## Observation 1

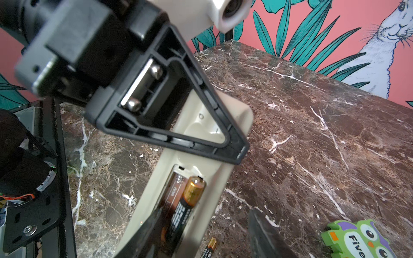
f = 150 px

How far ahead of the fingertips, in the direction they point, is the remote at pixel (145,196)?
8 mm
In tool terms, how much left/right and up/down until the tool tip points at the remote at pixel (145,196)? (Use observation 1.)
38 mm to the left / 9 mm up
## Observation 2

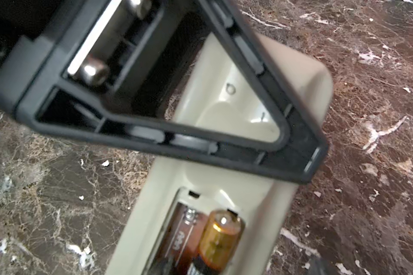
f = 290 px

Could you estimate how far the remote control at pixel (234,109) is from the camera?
94 mm
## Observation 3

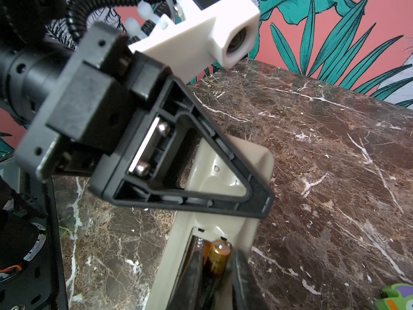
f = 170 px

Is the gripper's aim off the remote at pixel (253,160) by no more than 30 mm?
No
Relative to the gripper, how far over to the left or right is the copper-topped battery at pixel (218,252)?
2 mm to the right
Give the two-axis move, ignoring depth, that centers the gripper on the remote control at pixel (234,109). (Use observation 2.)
1 mm to the left / 45 mm up
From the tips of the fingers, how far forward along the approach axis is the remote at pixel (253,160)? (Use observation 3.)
30 mm
